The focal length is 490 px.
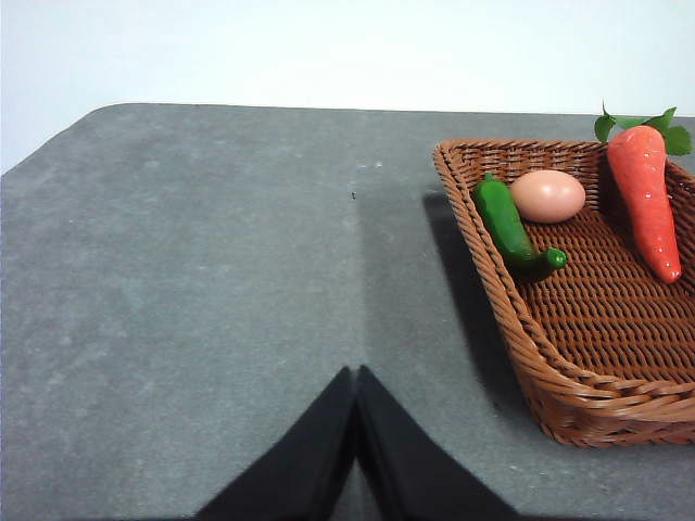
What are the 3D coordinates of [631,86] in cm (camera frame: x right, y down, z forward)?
(39.8, -25.3, 71.6)

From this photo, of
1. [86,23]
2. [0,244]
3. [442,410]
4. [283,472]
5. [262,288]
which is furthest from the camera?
[86,23]

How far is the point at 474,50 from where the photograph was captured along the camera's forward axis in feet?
2.23

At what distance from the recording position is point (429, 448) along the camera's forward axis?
0.08 metres

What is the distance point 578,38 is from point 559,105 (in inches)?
3.58

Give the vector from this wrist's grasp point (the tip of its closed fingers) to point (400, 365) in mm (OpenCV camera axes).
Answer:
(25, 32, 167)

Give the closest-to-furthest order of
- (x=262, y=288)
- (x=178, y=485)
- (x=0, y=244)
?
(x=178, y=485) < (x=262, y=288) < (x=0, y=244)

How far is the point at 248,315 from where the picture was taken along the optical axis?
32.2 cm

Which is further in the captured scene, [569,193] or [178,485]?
[569,193]

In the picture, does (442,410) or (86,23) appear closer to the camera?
(442,410)

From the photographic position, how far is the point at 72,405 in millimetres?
258

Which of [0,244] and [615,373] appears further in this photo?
[0,244]

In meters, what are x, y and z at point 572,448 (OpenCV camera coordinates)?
(0.108, 0.094, 0.247)

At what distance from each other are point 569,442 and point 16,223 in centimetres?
43.7

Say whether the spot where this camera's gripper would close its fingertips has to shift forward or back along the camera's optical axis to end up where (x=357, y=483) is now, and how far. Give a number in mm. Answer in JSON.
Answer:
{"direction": "forward", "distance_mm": 104}

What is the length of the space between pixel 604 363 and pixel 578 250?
0.404 feet

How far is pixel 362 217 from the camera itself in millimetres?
439

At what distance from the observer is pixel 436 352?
11.78 inches

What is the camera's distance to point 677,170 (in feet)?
1.29

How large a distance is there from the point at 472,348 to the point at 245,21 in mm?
547

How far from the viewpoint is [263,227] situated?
0.42 m

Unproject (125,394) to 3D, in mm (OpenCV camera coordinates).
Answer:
(-123, 71, 265)

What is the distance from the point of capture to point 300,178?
1.655ft

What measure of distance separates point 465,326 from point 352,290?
0.08 m

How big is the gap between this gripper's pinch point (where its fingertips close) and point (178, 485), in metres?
0.15

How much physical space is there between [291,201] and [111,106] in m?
0.39

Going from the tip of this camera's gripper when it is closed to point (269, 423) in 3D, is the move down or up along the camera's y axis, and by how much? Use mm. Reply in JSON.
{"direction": "down", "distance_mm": 54}
